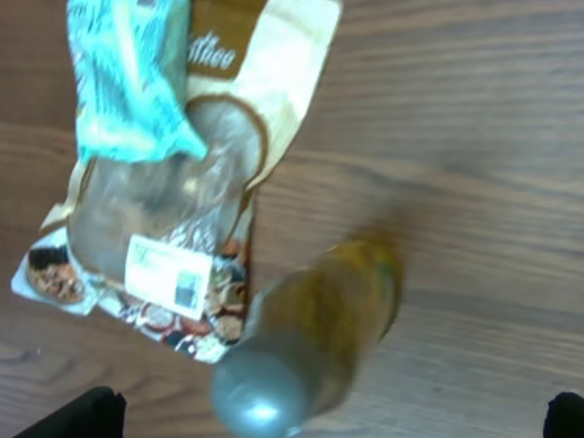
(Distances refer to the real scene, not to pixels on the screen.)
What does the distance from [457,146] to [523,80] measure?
49 millimetres

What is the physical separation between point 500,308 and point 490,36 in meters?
0.15

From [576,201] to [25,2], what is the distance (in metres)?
0.38

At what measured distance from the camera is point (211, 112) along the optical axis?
308 mm

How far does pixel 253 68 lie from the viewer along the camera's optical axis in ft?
1.00

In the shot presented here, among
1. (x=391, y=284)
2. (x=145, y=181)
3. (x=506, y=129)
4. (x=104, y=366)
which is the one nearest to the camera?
(x=506, y=129)

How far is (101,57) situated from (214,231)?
0.12 metres

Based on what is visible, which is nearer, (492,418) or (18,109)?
(492,418)

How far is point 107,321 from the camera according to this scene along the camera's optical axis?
1.209ft

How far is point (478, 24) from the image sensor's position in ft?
0.90

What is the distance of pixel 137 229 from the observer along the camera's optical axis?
0.31 meters

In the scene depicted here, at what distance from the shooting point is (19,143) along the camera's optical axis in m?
0.38

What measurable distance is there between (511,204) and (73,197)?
0.27 m

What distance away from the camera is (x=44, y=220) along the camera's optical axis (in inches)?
14.99

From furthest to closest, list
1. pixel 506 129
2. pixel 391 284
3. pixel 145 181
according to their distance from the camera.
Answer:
1. pixel 145 181
2. pixel 391 284
3. pixel 506 129

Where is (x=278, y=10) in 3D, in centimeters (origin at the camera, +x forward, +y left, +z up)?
(30.5, 0.7, 12.3)

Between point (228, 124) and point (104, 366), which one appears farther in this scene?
point (104, 366)

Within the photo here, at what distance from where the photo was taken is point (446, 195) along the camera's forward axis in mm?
284

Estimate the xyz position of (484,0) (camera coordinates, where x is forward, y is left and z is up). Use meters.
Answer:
(0.271, -0.106, 0.120)

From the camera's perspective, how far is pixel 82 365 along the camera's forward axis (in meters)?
0.38

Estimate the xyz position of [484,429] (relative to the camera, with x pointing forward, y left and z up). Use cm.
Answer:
(28.3, -11.2, -12.3)

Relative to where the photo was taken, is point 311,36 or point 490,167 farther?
point 311,36
